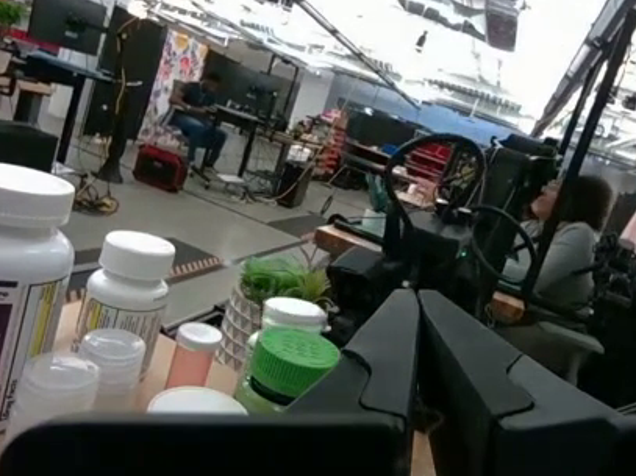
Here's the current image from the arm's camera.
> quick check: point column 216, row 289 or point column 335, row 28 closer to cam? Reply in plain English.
Comparing point column 216, row 289 and point column 335, row 28, the smaller distance from the camera belongs to point column 216, row 289.
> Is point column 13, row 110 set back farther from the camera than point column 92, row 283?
Yep
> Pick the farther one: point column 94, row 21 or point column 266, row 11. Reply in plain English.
Checking point column 94, row 21 against point column 266, row 11, the farther from the camera turns out to be point column 266, row 11.
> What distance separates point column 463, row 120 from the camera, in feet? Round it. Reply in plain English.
The range from the camera to point column 463, row 120 is 18 ft.
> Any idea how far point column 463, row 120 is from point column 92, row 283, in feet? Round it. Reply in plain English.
The vector from point column 463, row 120 to point column 92, row 283 has a length of 18 ft.
